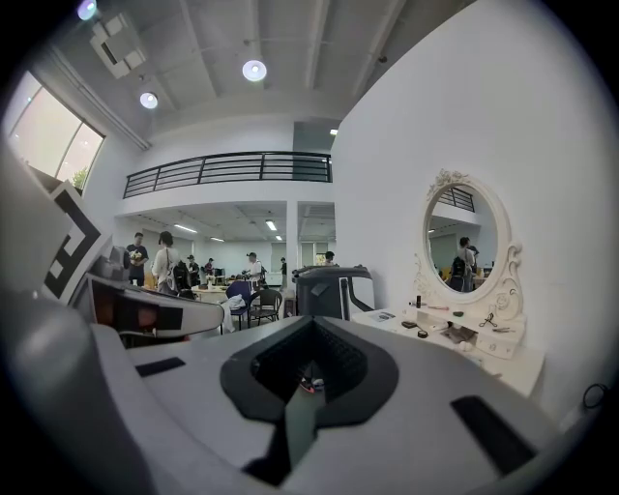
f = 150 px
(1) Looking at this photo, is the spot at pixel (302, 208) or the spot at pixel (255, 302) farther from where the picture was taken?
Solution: the spot at pixel (302, 208)
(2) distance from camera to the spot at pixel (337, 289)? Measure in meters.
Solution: about 1.12 m
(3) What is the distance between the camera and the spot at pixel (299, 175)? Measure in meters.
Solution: about 3.09 m
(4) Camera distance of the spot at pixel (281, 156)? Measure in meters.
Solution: about 3.07 m
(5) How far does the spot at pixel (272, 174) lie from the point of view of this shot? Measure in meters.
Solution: about 2.99 m
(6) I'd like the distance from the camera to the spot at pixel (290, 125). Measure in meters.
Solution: about 3.25 m
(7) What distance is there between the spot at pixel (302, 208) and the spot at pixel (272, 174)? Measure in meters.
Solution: about 1.02 m
